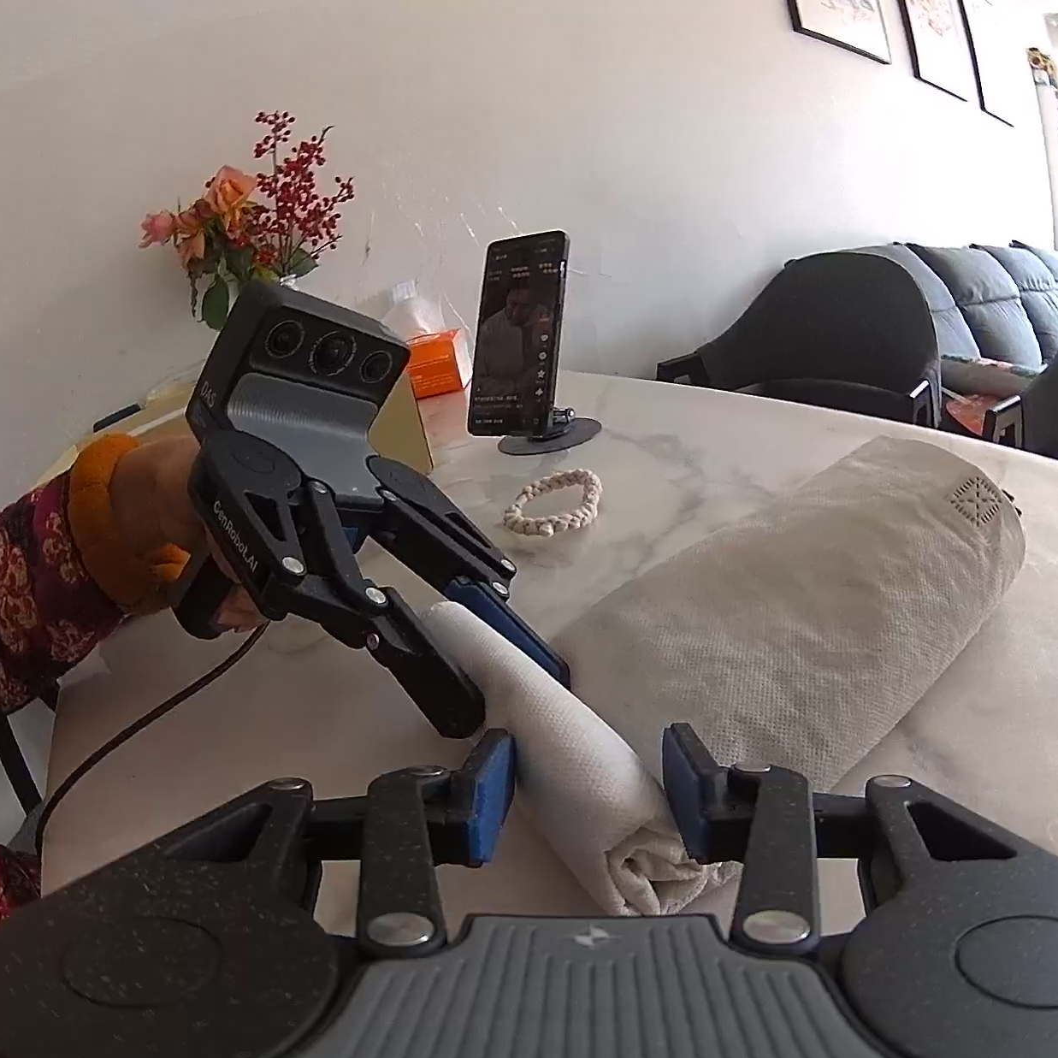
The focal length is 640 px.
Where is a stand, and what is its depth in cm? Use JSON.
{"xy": [552, 441], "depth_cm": 51.5}
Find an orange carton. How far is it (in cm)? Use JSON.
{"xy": [439, 364], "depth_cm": 74.0}
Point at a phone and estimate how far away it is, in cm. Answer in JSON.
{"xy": [524, 272], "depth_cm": 46.0}
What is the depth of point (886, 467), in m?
0.26
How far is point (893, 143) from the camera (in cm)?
145.2
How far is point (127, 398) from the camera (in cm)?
67.2
